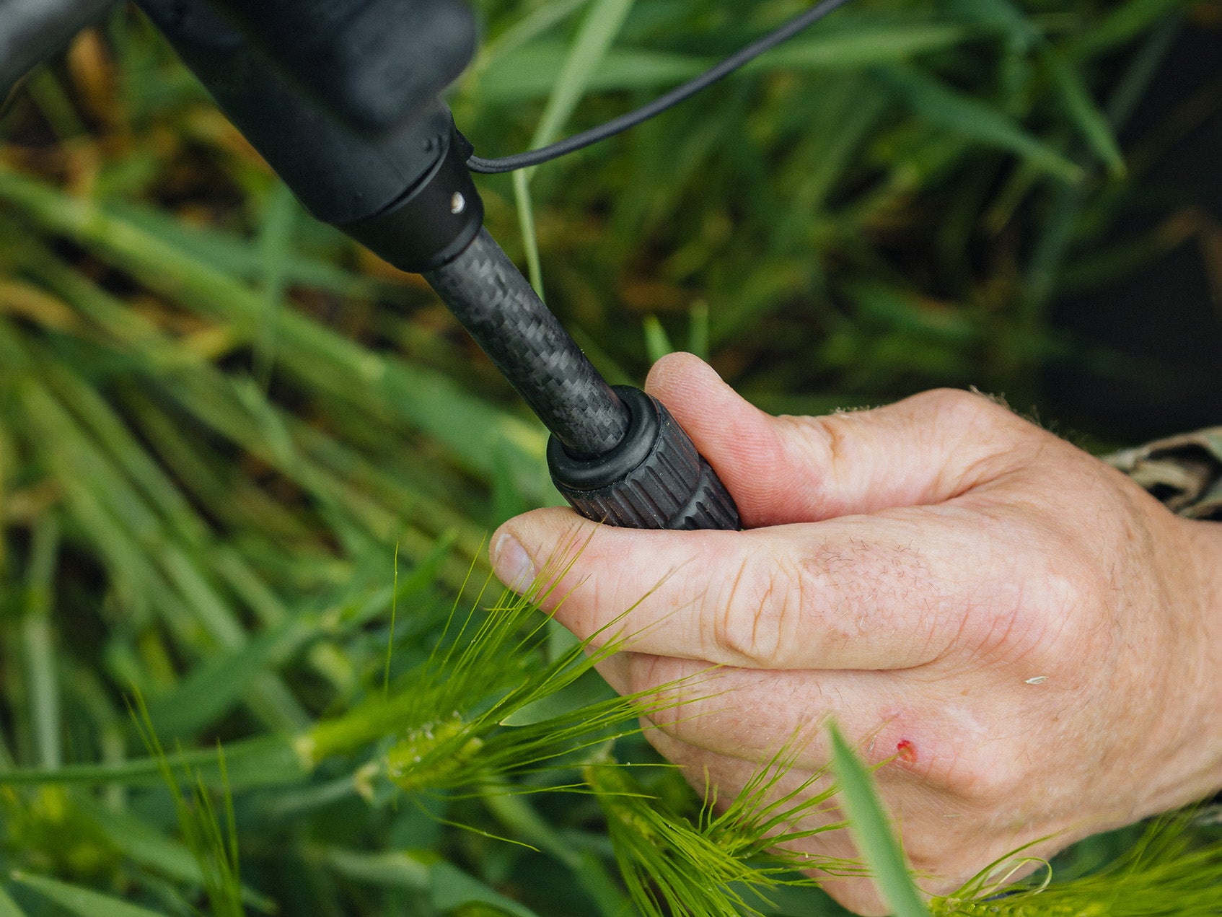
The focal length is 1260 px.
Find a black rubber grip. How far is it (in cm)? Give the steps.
Position in the image: (645, 476)
Edge pixels: (547, 452), (733, 500)
Apparent span = √((733 − 547)² + (500 − 452)²) = 192 px
Actual span ≈ 3.9 cm
Depth = focal length × actual span ÷ apparent span = 1260 × 3.9 ÷ 192 = 25.6 cm
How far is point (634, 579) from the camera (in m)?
0.27
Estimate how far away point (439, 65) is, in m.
0.19
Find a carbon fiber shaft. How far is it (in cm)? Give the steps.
Position in the image: (532, 348)
Edge pixels: (459, 256), (612, 446)
Apparent span = √((612 − 459)² + (446 − 256)²) = 244 px
Actual span ≈ 4.6 cm
Depth = focal length × actual span ÷ apparent span = 1260 × 4.6 ÷ 244 = 23.8 cm
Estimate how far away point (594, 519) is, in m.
0.27
